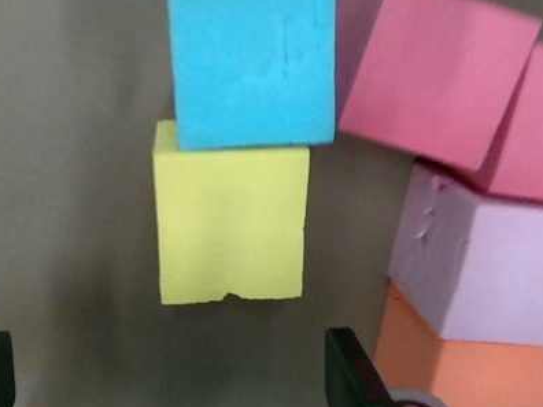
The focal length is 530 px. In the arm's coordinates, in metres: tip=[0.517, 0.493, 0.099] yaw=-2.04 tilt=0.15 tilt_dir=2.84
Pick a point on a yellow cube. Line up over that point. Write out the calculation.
Yellow cube: pixel (229, 228)
Where the gripper would land: (172, 277)
Offset right in the image ~ 0.021 m
Offset up in the image ~ 0.020 m
Image right, in the arm's axes = (cos(yaw), sin(yaw)) = (cos(-2.04), sin(-2.04)) = (-0.452, -0.892)
Image up, in the arm's axes = (-sin(yaw), cos(yaw)) = (0.892, -0.452)
Move = offset right * image right + offset up * image up = 0.021 * (-0.452, -0.892) + 0.020 * (0.892, -0.452) = (0.008, -0.028) m
Goal = tip + move = (0.517, 0.493) + (0.008, -0.028) = (0.525, 0.465) m
Distance to move = sqrt(0.008**2 + (-0.028)**2) = 0.029 m
Lined up before the move (within 0.02 m)? 0.029 >= 0.02, so no
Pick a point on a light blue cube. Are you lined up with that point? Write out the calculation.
Light blue cube: pixel (252, 58)
Where the gripper would land: (172, 277)
Offset right in the image ~ 0.028 m
Offset up in the image ~ 0.082 m
Image right, in the arm's axes = (cos(yaw), sin(yaw)) = (cos(-2.04), sin(-2.04)) = (-0.452, -0.892)
Image up, in the arm's axes = (-sin(yaw), cos(yaw)) = (0.892, -0.452)
Move = offset right * image right + offset up * image up = 0.028 * (-0.452, -0.892) + 0.082 * (0.892, -0.452) = (0.060, -0.062) m
Goal = tip + move = (0.517, 0.493) + (0.060, -0.062) = (0.577, 0.431) m
Distance to move = sqrt(0.060**2 + (-0.062)**2) = 0.086 m
Lined up (within 0.02 m)? 0.086 >= 0.02, so no
